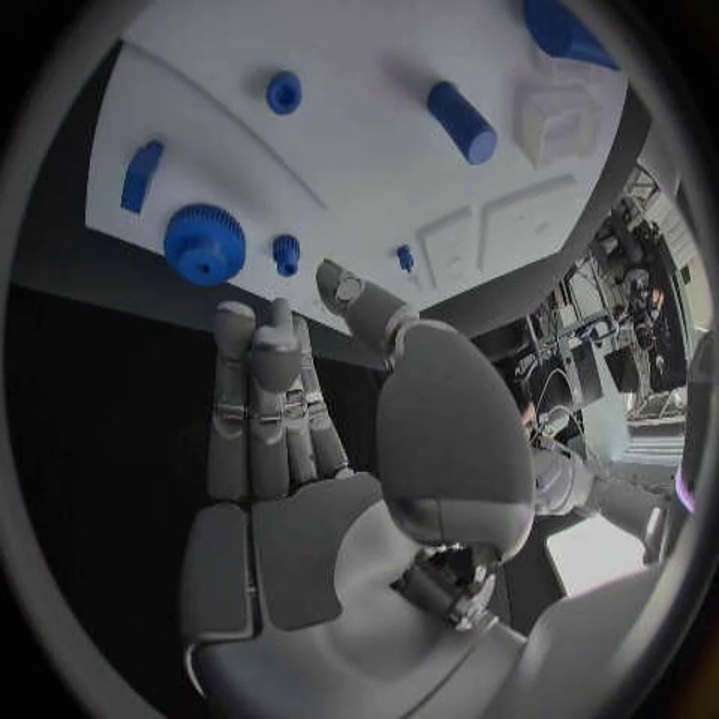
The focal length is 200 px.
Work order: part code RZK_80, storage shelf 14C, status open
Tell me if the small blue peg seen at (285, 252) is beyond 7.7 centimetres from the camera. Yes.
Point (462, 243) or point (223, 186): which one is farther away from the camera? Point (462, 243).
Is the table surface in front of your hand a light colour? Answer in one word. Yes
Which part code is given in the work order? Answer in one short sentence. The part code is RZK_80.
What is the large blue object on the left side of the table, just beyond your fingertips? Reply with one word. Gear
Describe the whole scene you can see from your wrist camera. A grey robotic hand with jointed fingers reaches toward a white table, seen through a round wide-angle view. Several blue parts of different shapes are spread out on the table, along with some pale or clear items towards the right. A cluttered room with equipment and cables is visible on the far right.
